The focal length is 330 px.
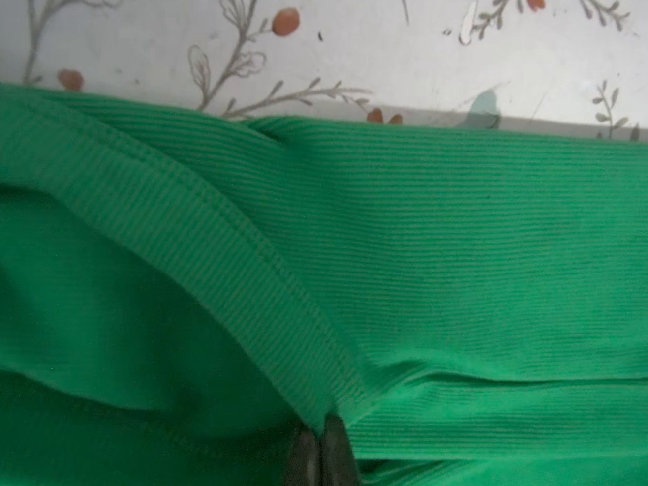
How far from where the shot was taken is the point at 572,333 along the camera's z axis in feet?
0.379

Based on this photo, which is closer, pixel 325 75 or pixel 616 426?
pixel 325 75

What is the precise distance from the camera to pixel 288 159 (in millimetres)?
92

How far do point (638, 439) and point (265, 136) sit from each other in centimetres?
17.5

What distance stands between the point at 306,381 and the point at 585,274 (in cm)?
9.9

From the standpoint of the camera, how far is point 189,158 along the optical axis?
86 millimetres

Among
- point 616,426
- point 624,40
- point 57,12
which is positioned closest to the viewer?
point 57,12

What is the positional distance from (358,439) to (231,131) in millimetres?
99

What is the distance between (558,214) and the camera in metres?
0.105

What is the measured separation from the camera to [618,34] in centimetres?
10.3

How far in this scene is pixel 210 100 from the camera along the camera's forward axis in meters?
0.090

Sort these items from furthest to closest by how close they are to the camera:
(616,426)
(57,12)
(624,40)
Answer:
(616,426) → (624,40) → (57,12)

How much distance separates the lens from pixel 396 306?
0.332ft

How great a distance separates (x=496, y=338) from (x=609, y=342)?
0.048 m

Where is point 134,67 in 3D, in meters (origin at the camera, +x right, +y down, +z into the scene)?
(-0.048, -0.042, 0.085)

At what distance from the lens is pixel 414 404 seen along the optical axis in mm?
112

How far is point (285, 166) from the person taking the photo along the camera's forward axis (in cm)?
9.2

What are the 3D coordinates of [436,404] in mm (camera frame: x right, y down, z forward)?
(39, 52, 113)

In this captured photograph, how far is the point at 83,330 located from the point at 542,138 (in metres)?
0.143

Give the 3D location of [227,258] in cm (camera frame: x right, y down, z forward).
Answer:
(-2.4, 0.4, 8.4)

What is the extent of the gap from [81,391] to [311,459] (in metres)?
0.070

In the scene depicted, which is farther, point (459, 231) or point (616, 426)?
point (616, 426)
